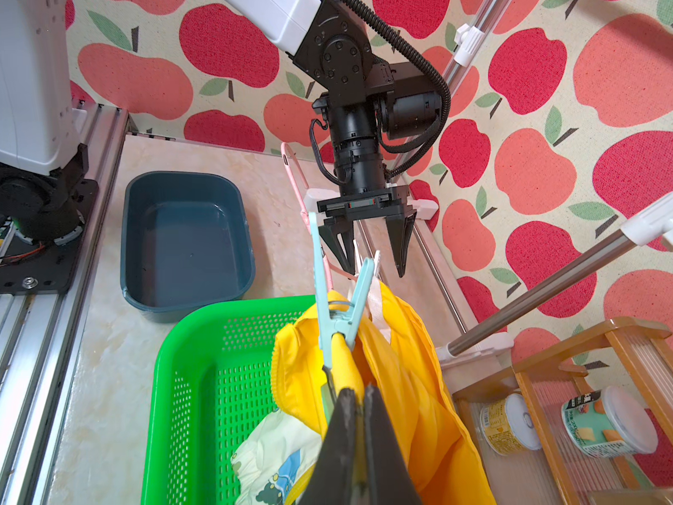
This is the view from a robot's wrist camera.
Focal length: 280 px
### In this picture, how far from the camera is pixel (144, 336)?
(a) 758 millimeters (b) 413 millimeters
(b) 413 millimeters

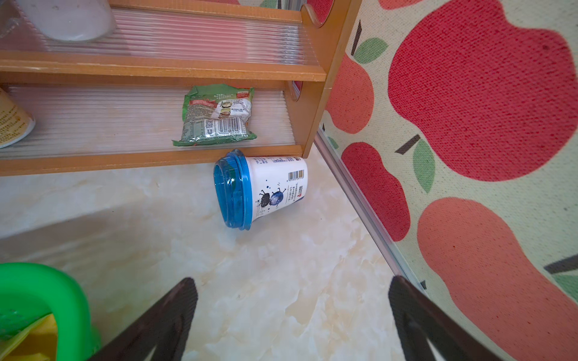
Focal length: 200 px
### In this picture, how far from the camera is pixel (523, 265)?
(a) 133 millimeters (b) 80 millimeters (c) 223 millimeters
(c) 223 millimeters

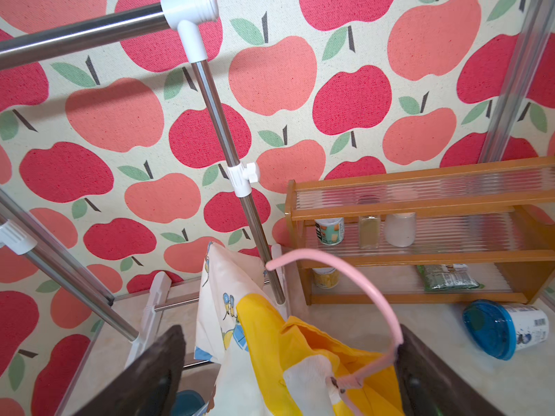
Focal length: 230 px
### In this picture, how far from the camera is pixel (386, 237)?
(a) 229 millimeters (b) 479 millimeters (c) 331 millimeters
(b) 479 millimeters

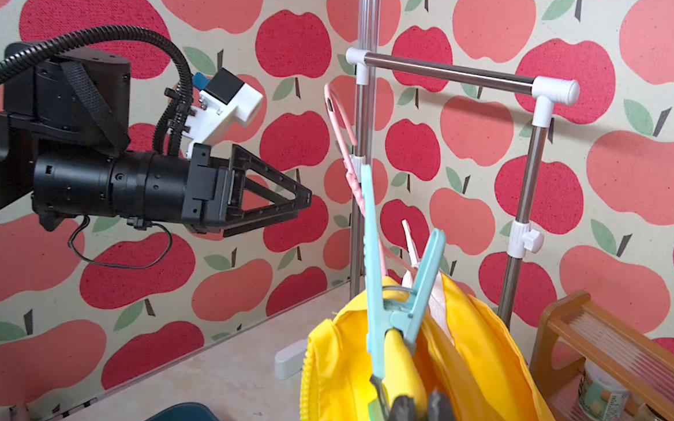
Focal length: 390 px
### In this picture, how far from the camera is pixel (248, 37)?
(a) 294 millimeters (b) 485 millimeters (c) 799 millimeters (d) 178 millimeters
(c) 799 millimeters

